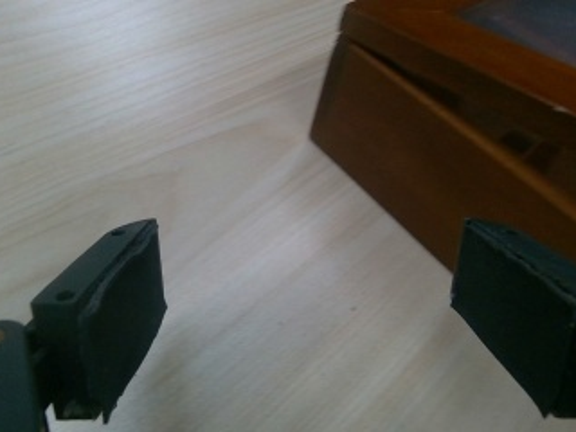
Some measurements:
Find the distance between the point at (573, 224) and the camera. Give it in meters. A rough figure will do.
Maybe 0.11 meters.
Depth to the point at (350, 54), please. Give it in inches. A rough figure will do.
5 inches from the camera.
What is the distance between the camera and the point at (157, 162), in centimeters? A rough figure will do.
Roughly 16 centimeters from the viewpoint.
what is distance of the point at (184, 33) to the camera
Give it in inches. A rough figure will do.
Estimated at 8 inches.
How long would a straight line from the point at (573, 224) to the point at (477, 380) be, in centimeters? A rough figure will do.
Looks like 6 centimeters.
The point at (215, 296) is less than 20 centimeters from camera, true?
Yes
